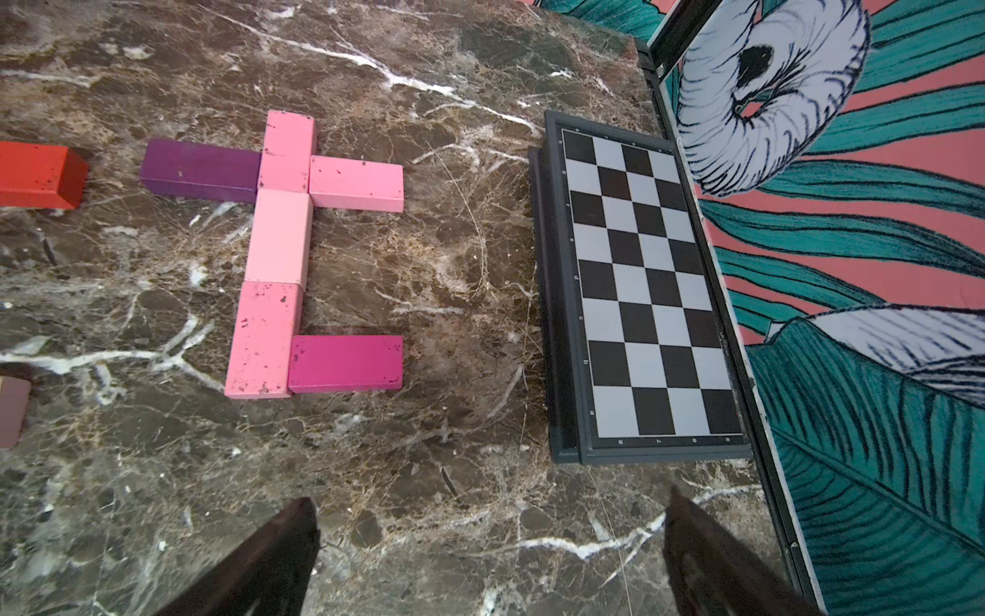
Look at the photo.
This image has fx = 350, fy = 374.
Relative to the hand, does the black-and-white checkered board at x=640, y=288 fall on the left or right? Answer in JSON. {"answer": "right"}
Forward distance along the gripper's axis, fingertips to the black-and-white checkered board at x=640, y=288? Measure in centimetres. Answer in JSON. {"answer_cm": 16.9}
